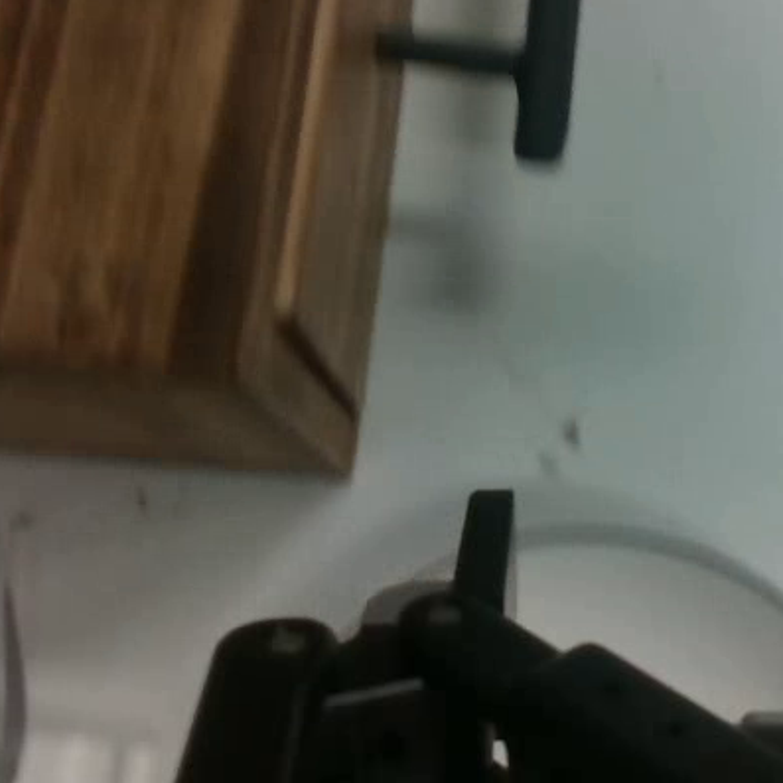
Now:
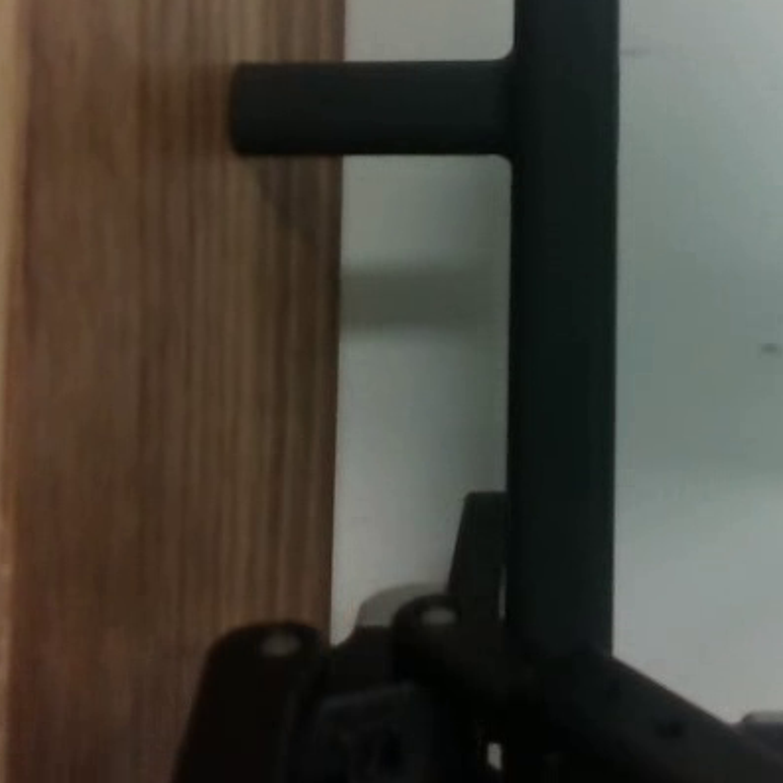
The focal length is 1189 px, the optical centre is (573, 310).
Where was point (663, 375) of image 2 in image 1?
out of view
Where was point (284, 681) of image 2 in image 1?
on the gripper
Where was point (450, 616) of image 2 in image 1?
on the gripper
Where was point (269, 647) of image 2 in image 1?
on the gripper
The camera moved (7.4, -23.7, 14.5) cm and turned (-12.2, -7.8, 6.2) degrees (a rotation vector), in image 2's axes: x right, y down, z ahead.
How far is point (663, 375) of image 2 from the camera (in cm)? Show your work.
In image 1: out of view, so can't triangulate
Depth ≈ 23.6 cm
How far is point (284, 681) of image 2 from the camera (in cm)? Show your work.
In image 1: it moves with the camera, so can't triangulate
Depth ≈ 11.2 cm
